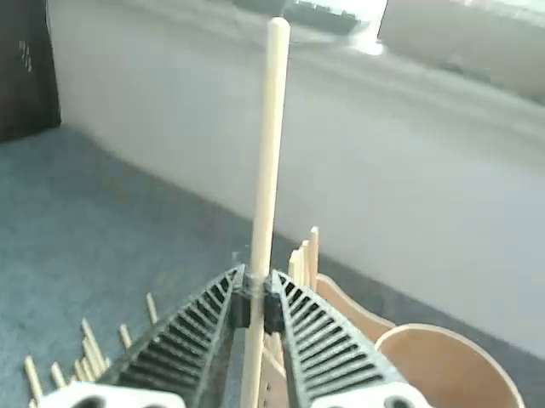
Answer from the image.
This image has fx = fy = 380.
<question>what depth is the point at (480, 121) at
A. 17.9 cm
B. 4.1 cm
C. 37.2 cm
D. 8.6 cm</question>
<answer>C</answer>
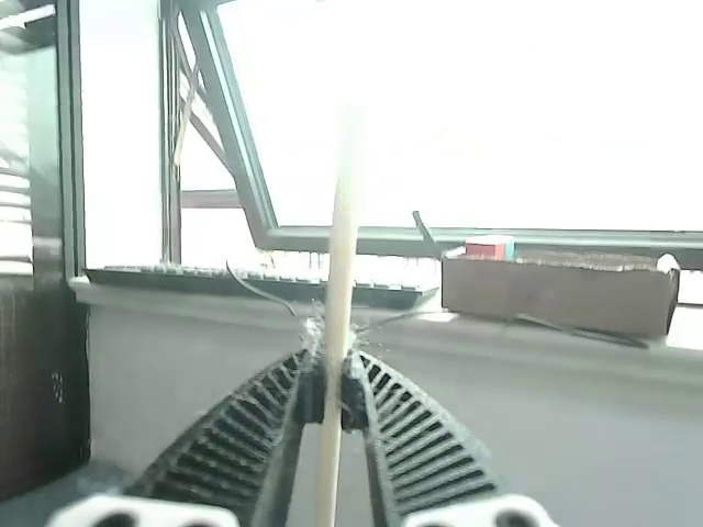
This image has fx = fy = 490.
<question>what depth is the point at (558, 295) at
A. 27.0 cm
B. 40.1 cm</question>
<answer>B</answer>
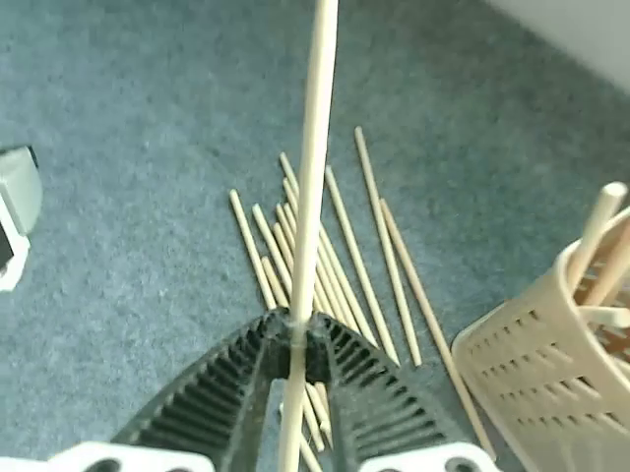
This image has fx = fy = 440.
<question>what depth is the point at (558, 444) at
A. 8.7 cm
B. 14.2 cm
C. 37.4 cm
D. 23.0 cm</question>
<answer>D</answer>
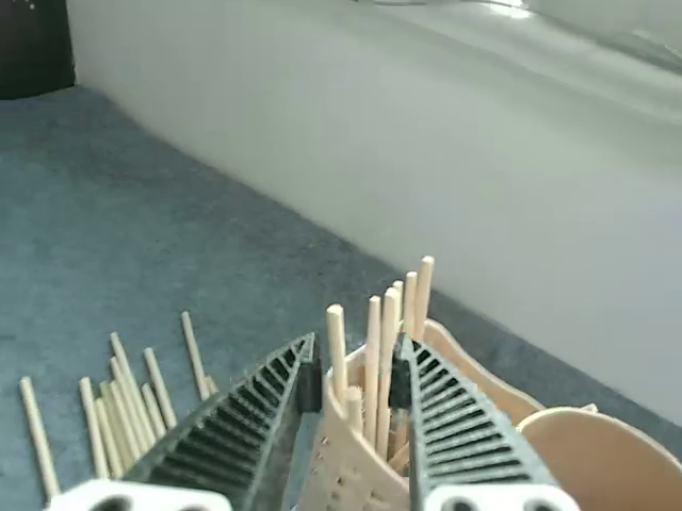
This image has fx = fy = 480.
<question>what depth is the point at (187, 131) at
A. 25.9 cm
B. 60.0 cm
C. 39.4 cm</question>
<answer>B</answer>
